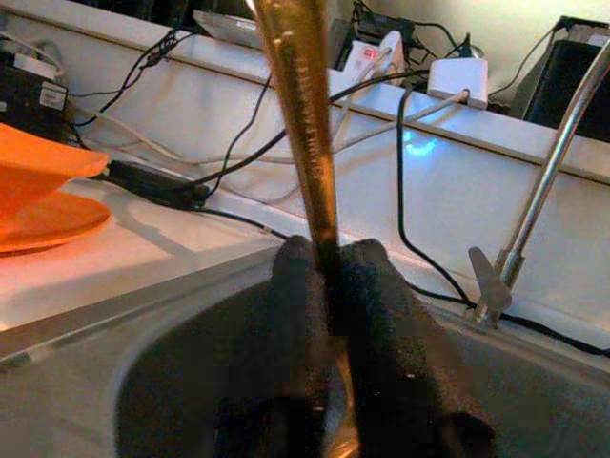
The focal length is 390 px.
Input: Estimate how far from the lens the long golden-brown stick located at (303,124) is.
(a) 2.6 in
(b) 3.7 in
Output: (a)
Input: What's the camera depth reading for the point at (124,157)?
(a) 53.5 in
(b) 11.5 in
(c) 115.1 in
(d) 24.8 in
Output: (d)
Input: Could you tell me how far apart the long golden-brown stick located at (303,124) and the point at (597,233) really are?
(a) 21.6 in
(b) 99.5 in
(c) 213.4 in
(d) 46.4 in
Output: (a)
